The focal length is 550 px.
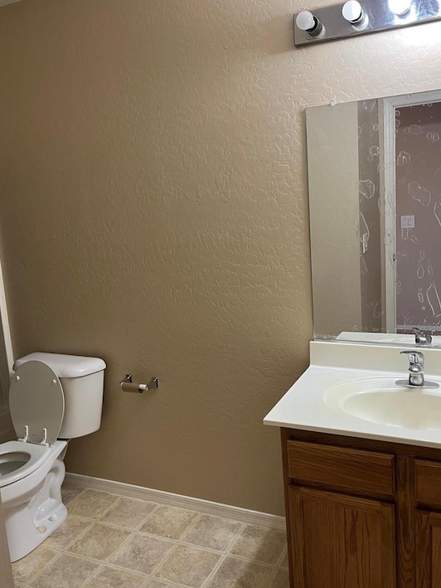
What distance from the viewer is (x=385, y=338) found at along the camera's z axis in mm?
2094

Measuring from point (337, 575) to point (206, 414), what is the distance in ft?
3.13

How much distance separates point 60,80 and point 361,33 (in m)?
1.40

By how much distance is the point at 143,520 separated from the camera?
2.60 metres

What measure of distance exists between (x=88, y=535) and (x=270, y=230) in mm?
1605

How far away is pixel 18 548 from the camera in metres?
2.38

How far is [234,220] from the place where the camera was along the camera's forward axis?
7.54ft

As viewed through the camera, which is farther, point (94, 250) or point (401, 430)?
point (94, 250)

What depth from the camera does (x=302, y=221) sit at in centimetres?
217

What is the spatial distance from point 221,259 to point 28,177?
1.13m

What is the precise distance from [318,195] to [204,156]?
1.72ft

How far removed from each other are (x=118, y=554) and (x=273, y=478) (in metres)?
0.74

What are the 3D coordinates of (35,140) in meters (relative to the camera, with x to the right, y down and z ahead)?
(-0.91, -0.75, 2.68)

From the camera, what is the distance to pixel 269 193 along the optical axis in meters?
2.21

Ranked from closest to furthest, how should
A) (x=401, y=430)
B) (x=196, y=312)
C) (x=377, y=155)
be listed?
1. (x=401, y=430)
2. (x=377, y=155)
3. (x=196, y=312)

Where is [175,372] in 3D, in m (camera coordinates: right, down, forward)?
(-0.21, 0.37, 2.57)

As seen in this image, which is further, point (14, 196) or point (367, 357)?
point (14, 196)

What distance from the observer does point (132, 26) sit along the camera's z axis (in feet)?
7.71

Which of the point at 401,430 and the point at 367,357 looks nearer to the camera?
the point at 401,430

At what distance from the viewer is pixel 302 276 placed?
2214 mm

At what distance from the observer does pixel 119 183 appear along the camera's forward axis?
252 centimetres

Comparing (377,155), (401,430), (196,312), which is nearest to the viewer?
(401,430)

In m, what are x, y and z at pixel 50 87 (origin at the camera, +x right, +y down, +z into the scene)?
(-0.81, -0.98, 2.59)
